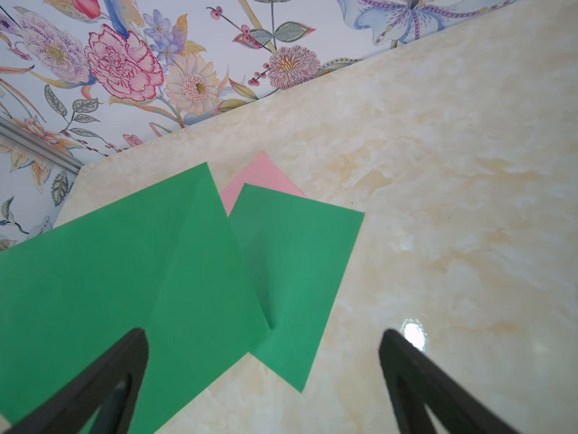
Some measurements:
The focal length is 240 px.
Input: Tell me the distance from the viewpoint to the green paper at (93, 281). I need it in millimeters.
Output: 158 millimeters.
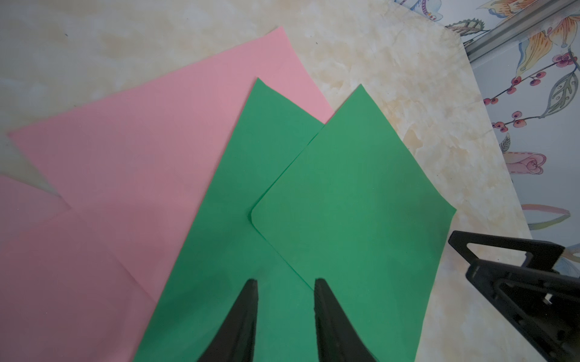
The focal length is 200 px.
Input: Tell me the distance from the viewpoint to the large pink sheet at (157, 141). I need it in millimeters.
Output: 122 millimeters.
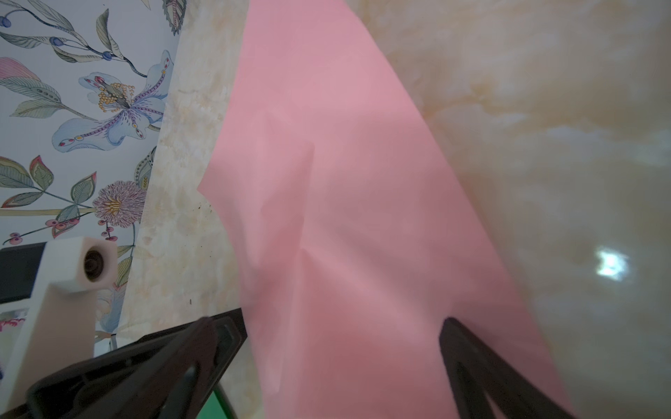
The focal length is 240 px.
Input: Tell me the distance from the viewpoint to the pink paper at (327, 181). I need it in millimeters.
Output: 133 millimeters.
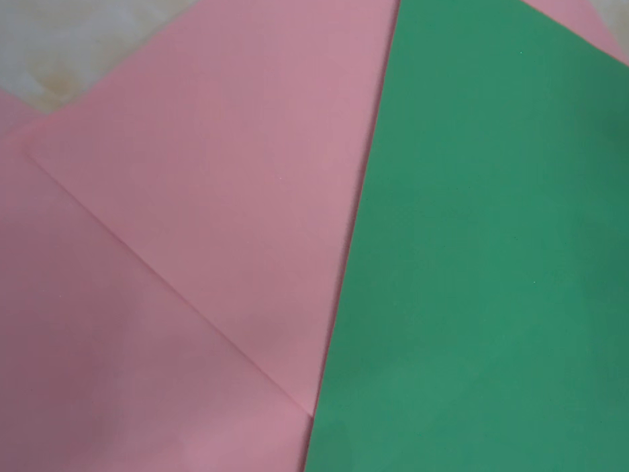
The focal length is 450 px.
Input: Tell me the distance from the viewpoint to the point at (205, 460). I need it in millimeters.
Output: 124 millimeters.
